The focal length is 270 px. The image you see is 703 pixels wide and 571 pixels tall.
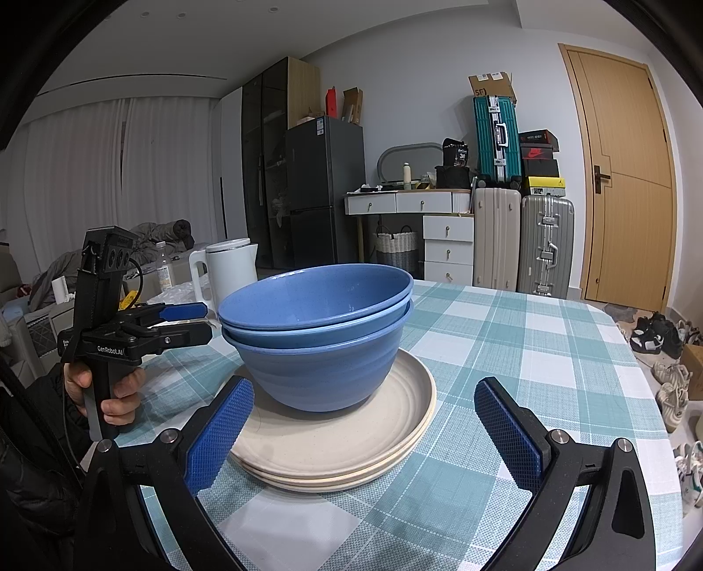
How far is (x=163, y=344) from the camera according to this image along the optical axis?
0.532 feet

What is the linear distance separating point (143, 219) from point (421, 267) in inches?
125.93

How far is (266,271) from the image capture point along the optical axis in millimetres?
2841

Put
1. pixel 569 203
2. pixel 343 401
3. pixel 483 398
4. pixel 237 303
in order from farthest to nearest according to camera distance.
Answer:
1. pixel 569 203
2. pixel 237 303
3. pixel 343 401
4. pixel 483 398

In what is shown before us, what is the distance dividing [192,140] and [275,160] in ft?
5.233

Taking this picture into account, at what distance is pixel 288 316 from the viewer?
11.12 inches

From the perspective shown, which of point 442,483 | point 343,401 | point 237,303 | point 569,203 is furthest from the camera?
point 569,203

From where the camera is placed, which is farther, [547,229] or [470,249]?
[470,249]

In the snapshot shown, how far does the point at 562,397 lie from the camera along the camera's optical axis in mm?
217

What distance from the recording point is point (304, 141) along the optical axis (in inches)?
77.37

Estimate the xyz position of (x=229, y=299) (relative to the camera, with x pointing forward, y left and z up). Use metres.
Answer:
(0.220, 0.123, 0.002)

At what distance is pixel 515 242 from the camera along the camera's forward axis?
4.702 feet

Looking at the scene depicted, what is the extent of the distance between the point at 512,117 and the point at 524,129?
18.01 inches

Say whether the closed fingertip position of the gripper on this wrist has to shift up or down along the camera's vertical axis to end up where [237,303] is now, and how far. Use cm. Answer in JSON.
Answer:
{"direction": "up", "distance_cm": 3.5}

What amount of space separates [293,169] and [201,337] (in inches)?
92.73

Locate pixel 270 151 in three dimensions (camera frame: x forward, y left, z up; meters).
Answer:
(2.302, 0.963, 1.533)

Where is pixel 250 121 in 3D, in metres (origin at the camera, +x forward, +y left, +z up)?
(2.311, 1.297, 2.031)

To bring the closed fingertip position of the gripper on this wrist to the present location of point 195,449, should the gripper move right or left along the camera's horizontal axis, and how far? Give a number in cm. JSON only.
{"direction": "left", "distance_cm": 5.1}

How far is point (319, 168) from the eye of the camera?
1.984 metres

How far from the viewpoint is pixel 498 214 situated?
143.5cm

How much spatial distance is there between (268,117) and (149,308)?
2.829 meters

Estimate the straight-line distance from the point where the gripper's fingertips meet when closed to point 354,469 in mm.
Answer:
64

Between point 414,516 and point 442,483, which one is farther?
point 442,483

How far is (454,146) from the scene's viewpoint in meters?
1.480

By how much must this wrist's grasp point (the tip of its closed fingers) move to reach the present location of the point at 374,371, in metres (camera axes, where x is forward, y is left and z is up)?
(0.064, -0.006, -0.015)

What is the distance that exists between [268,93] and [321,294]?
2.988 meters

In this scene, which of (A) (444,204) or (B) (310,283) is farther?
(A) (444,204)
